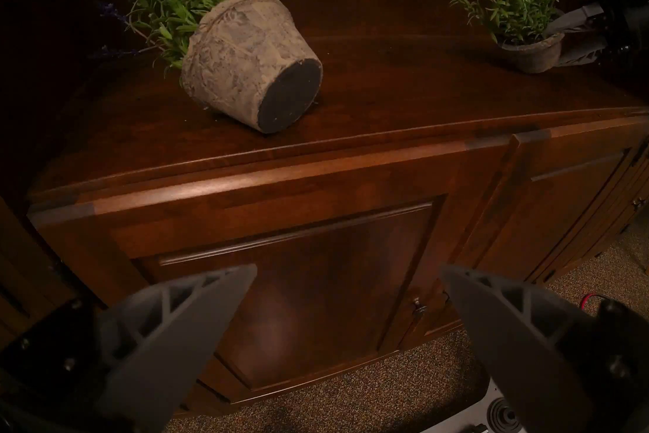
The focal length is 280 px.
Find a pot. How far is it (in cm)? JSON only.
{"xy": [248, 65], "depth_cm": 16.8}
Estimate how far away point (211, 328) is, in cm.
8.4
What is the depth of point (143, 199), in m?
0.18
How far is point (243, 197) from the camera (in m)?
0.20
